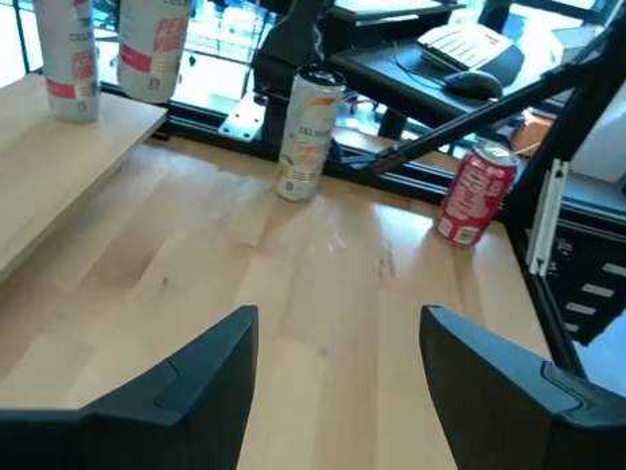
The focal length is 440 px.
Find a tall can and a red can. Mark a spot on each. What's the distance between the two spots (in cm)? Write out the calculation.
Tall can: pixel (318, 82), depth ≈ 47.5 cm
Red can: pixel (479, 186), depth ≈ 49.8 cm
Gap in the image plane ≈ 21.6 cm
Depth gap = 49.8 − 47.5 = 2.3 cm
Distance = √(gap in the image plane² + depth gap²) = √(21.6² + 2.3²) = 21.7 cm
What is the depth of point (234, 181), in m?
0.570
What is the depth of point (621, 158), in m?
2.884
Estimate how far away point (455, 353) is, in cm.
8.5
